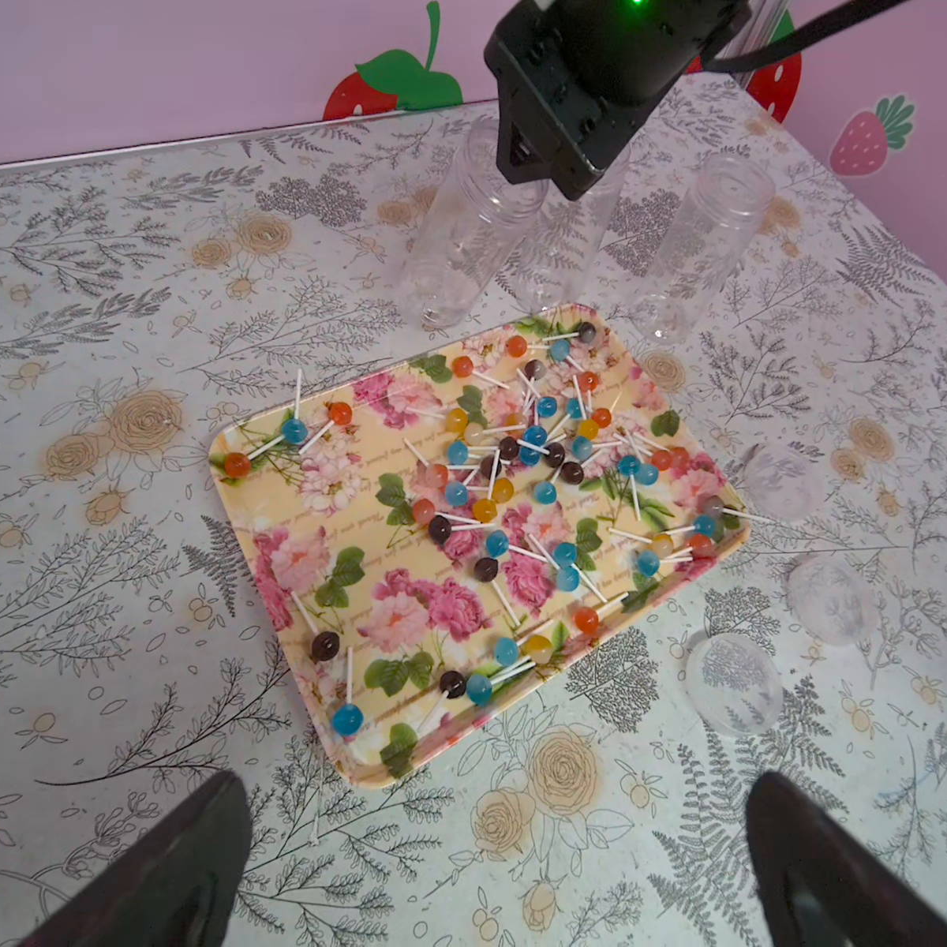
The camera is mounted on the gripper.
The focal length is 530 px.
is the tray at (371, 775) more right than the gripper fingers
Nope.
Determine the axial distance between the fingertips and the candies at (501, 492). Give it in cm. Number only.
23.1
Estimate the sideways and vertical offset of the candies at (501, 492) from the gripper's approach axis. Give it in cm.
left 0.1, down 6.2
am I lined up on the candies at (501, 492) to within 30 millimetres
Nope.
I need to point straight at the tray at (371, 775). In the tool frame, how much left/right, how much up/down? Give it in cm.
left 6.3, down 14.2
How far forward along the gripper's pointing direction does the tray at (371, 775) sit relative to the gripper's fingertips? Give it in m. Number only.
0.108
